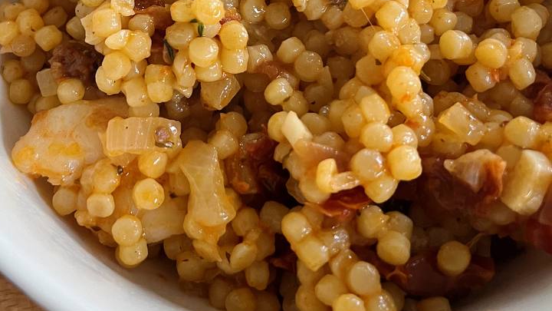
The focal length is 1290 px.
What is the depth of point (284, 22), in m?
0.282
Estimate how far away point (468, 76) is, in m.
0.271
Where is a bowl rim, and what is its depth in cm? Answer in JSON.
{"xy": [4, 239], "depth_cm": 24.0}
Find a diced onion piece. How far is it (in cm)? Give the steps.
Location: (205, 186)
Edge pixels: (193, 140), (216, 226)
Apparent size = √((216 − 193)² + (226 − 140)²) = 89 px
Real size ≈ 1.8 cm
Distance = focal length × real size ÷ apparent size = 1290 × 1.8 ÷ 89 = 26.1 cm
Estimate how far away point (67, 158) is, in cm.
26.6
